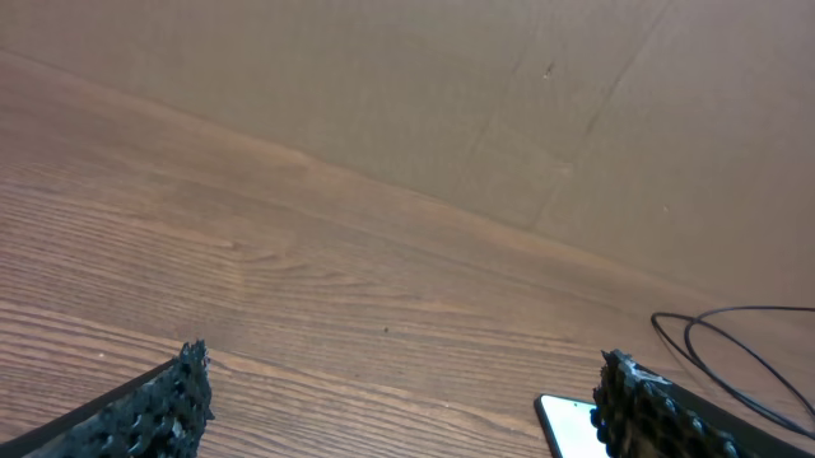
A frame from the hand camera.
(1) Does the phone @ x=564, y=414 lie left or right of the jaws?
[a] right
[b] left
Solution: a
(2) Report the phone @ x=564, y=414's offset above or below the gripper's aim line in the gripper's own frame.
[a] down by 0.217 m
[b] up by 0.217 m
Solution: a
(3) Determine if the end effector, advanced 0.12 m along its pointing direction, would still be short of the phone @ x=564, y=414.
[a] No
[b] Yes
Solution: b
